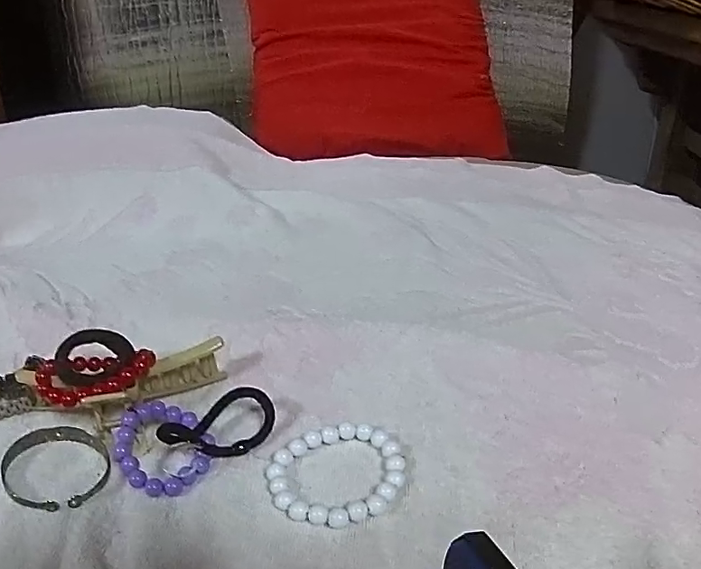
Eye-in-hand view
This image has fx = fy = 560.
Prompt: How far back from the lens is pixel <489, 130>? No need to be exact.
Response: It's 840 mm away.

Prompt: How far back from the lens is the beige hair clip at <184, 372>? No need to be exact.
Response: The depth is 304 mm.

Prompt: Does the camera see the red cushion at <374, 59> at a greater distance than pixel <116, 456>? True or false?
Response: true

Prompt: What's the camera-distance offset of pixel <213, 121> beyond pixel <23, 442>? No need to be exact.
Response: 434 mm.

